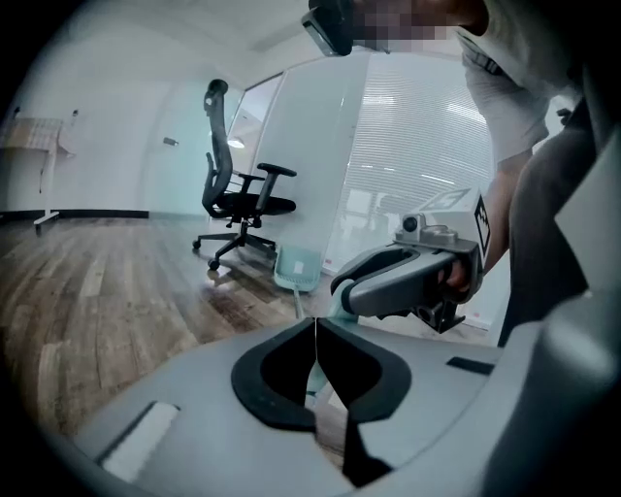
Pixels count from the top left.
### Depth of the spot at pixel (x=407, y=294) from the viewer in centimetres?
Depth: 10.0 cm.

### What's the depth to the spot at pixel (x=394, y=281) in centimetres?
About 9.9 cm from the camera.

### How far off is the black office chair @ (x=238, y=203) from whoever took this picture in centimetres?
That's 76.8 cm.

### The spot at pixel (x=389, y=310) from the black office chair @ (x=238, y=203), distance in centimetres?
That's roughly 87.4 cm.

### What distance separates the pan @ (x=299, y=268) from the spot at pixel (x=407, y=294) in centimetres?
Close to 70.2 cm.

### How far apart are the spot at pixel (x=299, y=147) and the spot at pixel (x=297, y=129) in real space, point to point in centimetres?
Roughly 22.5 cm in a straight line.

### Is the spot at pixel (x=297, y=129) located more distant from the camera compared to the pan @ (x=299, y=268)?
yes

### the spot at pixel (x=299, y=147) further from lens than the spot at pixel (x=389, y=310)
yes

